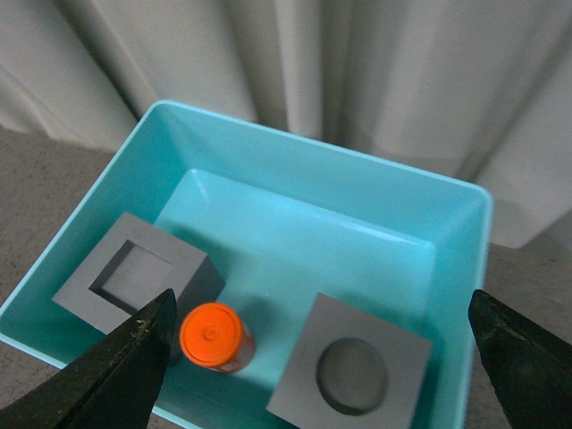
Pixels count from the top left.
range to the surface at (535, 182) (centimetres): 28.6
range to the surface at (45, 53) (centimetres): 30.9
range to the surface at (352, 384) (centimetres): 24.7
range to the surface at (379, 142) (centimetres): 31.5
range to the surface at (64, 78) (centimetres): 32.8
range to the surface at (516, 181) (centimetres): 30.0
